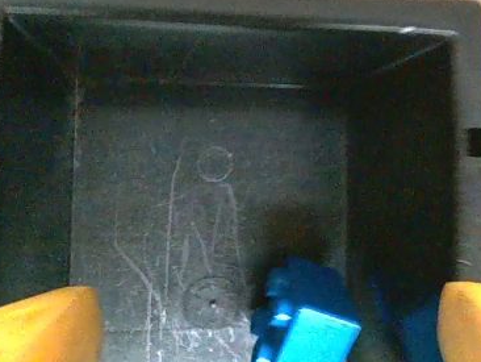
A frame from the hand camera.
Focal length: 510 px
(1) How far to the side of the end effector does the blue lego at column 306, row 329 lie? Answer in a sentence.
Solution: That's 1.1 cm to the right.
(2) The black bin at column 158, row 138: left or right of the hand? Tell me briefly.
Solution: Left, as far as I can tell.
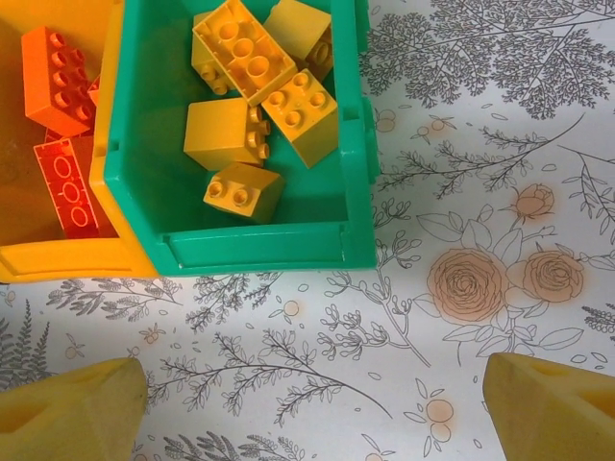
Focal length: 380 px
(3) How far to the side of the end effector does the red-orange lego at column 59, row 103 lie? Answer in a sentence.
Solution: That's 15.5 cm to the left.
